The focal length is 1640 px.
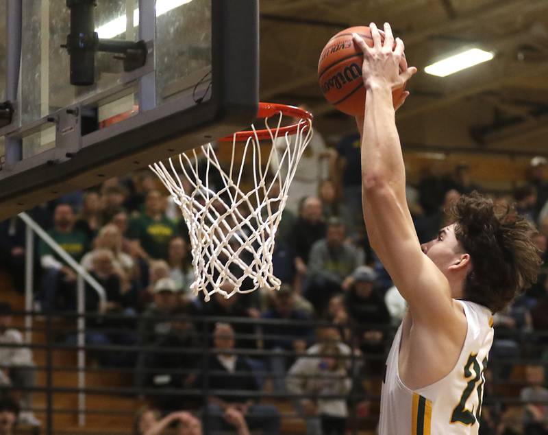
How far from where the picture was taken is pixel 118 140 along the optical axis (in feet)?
15.7

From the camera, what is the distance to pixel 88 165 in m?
4.90

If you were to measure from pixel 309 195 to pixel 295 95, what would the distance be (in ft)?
17.0

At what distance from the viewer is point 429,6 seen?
1789 cm

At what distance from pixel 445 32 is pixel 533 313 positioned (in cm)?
364

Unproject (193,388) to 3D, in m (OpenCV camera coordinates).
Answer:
(-0.67, 1.43, 13.71)

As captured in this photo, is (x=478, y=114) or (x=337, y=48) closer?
(x=337, y=48)

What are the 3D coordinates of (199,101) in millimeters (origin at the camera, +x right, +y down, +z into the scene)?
(-197, -307, 4359)

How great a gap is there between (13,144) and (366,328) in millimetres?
8428

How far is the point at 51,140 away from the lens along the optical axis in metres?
5.24

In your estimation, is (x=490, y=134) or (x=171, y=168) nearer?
(x=171, y=168)

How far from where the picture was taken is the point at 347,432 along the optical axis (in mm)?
14790

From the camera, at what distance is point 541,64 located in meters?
19.5

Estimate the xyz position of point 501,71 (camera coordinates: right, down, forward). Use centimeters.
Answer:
(280, -179, 2016)

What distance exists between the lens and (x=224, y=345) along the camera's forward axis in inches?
550

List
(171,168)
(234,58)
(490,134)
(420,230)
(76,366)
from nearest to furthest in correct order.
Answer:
(234,58)
(171,168)
(76,366)
(420,230)
(490,134)

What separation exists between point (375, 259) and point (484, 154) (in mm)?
7712

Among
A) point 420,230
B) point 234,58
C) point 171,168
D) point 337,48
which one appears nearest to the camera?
point 234,58

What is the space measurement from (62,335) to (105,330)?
2180 millimetres

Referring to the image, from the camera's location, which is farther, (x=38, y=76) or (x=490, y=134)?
(x=490, y=134)

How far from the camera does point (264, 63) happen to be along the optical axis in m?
20.6

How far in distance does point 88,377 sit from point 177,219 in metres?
1.75

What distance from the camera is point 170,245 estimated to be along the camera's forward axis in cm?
1499
